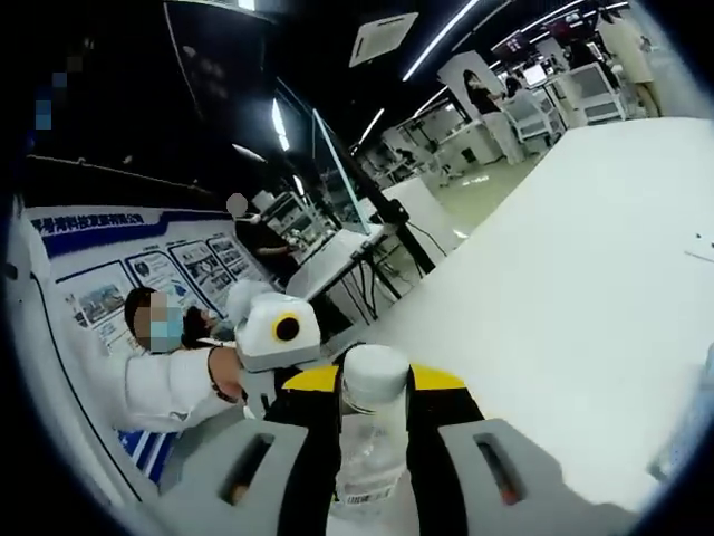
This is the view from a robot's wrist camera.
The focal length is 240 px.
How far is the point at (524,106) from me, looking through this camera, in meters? 1.79
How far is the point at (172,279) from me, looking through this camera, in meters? 1.78
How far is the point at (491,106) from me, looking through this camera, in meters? 2.37
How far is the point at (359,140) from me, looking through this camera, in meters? 4.72
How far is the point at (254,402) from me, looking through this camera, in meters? 0.14
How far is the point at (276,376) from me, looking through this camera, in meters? 0.18
